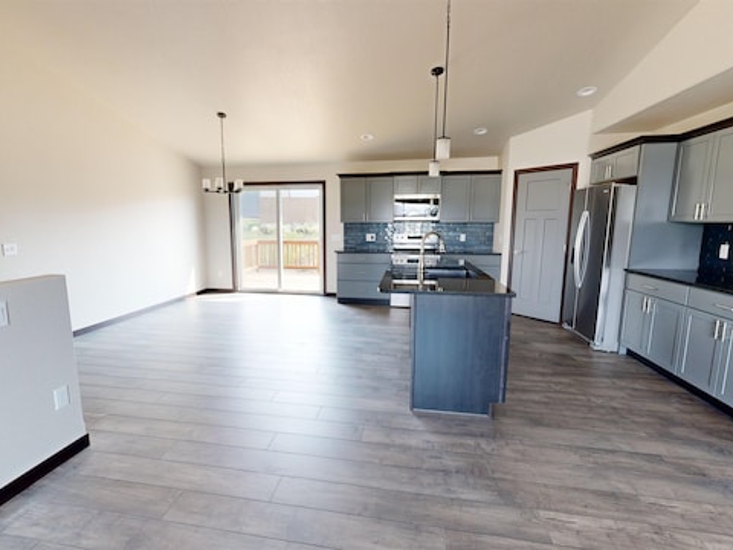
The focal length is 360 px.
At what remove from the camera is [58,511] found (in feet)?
5.44

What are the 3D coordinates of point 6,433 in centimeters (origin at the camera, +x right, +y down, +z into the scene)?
(-182, 80, 171)

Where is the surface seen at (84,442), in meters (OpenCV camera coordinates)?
(-1.75, 1.03, 2.13)

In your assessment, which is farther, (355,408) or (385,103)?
(385,103)

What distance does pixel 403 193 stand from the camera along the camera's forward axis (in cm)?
602

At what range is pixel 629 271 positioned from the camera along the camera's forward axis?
154 inches

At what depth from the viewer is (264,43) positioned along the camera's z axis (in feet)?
10.7

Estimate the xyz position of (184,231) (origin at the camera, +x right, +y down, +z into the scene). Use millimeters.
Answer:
(-3320, -790, 6343)

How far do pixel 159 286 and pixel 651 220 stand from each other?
6.51 metres

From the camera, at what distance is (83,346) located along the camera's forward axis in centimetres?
385

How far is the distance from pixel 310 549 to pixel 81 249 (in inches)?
176

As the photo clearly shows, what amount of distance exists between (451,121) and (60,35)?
425cm

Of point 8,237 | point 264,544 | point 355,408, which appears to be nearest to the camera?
point 264,544

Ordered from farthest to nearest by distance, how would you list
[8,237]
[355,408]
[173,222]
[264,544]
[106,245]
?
[173,222], [106,245], [8,237], [355,408], [264,544]

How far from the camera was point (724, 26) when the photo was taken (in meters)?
2.68

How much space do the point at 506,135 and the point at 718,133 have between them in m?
2.40

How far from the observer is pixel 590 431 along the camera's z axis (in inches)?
99.3

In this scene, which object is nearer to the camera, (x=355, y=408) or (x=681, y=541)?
(x=681, y=541)

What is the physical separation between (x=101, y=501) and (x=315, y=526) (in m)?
1.09

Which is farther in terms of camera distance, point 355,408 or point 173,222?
point 173,222

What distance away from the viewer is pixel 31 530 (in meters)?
1.54

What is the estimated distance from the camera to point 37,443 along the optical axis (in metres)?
1.86

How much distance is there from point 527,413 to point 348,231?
450 centimetres
